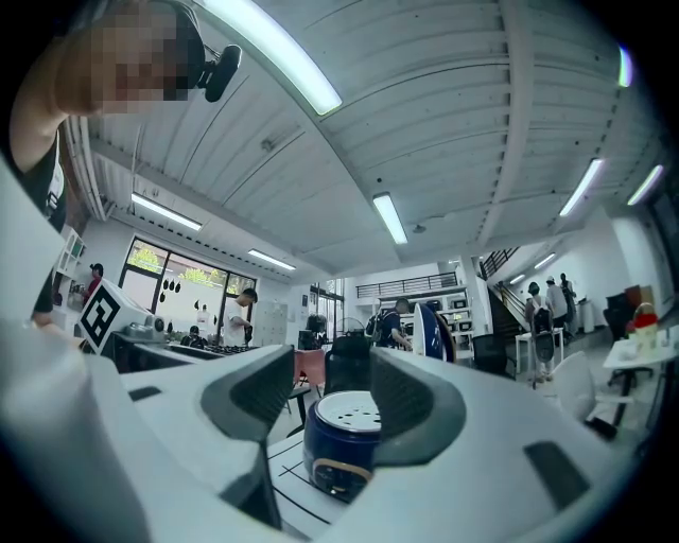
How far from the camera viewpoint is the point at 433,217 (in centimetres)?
225.7

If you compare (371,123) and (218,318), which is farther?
(218,318)

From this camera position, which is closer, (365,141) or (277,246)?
(365,141)

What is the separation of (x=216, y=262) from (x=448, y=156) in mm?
4798

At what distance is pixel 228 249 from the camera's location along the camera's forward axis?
10.971 ft

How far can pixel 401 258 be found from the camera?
3653 mm

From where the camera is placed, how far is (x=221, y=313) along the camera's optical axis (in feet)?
11.495

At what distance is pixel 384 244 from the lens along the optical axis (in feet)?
10.062

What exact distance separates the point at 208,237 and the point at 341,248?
9.118ft

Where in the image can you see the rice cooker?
(341,435)

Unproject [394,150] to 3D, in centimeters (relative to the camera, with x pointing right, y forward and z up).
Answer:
(63.5, 135.3, 121.4)

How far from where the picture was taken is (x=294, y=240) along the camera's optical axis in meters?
3.023

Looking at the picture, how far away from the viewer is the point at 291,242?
3.096m

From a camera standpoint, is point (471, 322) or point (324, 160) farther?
point (471, 322)

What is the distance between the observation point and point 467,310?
233.2 centimetres

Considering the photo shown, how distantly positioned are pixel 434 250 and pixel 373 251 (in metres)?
1.411

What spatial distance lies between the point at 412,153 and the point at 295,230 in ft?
6.854

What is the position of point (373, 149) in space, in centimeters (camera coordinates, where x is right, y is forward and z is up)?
(42.5, 136.5, 120.9)
